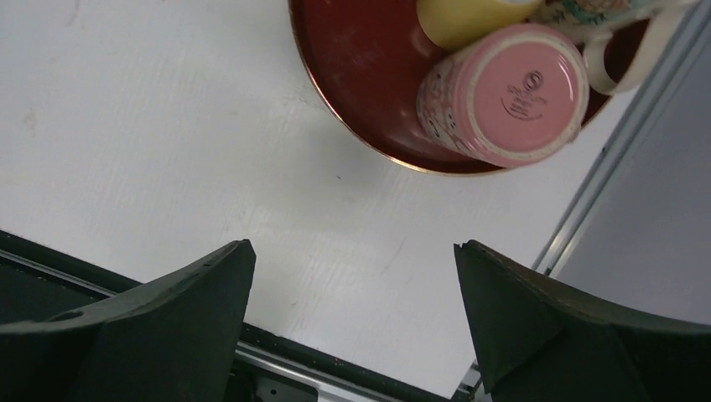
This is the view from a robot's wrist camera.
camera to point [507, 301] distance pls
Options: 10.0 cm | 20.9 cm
10.0 cm
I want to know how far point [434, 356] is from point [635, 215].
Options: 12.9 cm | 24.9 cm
24.9 cm
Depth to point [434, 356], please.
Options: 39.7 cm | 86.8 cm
39.7 cm
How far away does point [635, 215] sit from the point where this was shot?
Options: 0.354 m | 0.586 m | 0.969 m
0.354 m
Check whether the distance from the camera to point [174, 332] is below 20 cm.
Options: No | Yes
Yes
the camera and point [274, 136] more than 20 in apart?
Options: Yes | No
No
